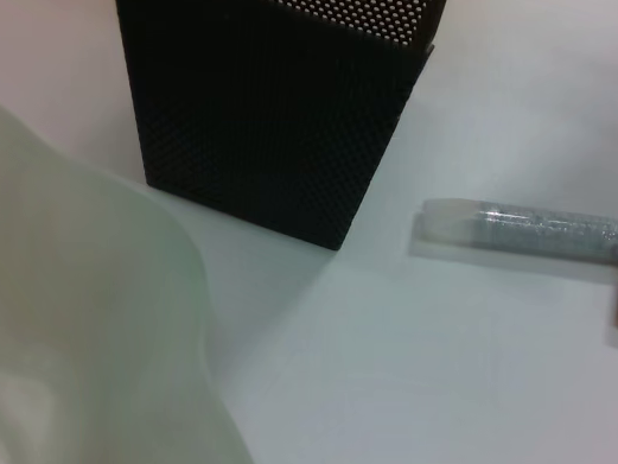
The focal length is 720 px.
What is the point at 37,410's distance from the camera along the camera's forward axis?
8.42 inches

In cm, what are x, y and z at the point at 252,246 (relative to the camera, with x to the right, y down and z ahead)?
(-2.0, 0.5, 24.7)

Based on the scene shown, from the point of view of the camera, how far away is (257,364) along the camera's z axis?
0.231 m

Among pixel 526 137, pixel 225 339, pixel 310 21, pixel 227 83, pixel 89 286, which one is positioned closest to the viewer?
pixel 310 21

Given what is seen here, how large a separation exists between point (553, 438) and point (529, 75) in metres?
0.140

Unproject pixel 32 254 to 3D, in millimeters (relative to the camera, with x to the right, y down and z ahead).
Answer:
(-80, 7, 208)

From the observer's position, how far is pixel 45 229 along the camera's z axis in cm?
20.2

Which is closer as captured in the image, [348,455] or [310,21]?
[310,21]

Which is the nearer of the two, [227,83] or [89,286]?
[227,83]

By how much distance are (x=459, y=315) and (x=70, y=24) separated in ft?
0.588

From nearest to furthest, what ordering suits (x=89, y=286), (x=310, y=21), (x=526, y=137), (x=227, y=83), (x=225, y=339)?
(x=310, y=21)
(x=227, y=83)
(x=89, y=286)
(x=225, y=339)
(x=526, y=137)

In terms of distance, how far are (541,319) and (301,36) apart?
141 mm

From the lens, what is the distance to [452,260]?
253 millimetres

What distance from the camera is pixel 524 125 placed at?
0.280m

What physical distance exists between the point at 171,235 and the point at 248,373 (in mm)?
64

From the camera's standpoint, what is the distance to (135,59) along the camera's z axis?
7.16 inches

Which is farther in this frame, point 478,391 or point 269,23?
point 478,391

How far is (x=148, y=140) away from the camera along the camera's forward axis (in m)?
0.218

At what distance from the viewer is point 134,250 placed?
0.619 ft

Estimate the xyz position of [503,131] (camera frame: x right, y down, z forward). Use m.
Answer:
(0.074, -0.038, 0.278)

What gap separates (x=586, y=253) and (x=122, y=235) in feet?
0.516

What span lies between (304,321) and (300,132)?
0.074m

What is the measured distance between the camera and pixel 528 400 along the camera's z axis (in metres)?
0.235
